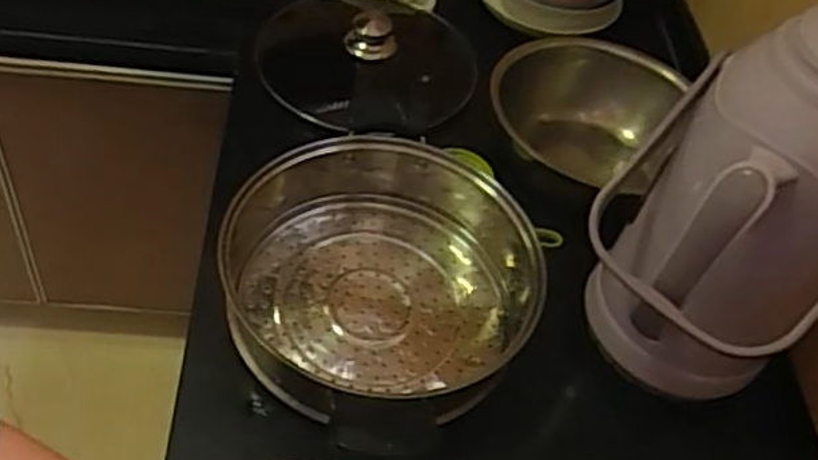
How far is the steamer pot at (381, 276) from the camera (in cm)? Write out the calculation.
Endpoints: (222, 294), (546, 294)
True size: about 29.3 cm
Apparent size = 546 - 222 = 324 px
Focal length: about 800 px
Distance = focal length * true size / apparent size = 800 * 29.3 / 324 = 72.3 cm
